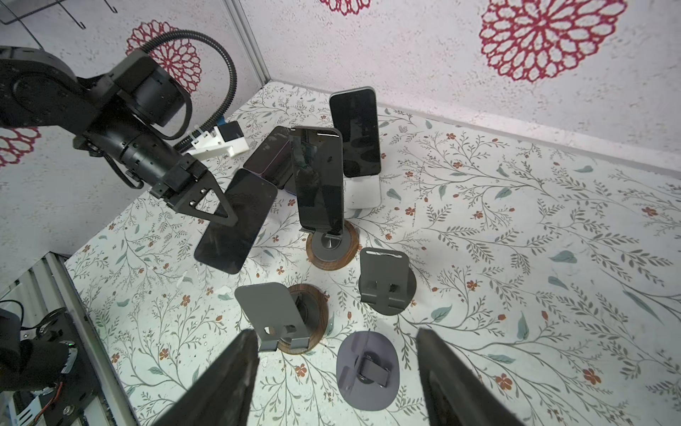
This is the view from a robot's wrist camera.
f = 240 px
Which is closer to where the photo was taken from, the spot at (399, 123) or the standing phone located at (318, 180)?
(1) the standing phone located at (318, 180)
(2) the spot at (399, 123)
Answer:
1
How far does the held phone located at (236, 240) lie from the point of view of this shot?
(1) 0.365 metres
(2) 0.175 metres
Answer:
1
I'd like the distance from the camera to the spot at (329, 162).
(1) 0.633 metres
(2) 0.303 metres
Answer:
2
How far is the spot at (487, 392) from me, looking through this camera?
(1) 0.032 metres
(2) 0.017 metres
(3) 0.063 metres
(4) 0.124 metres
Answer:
3
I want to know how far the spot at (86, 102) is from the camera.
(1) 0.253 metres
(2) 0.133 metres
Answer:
1
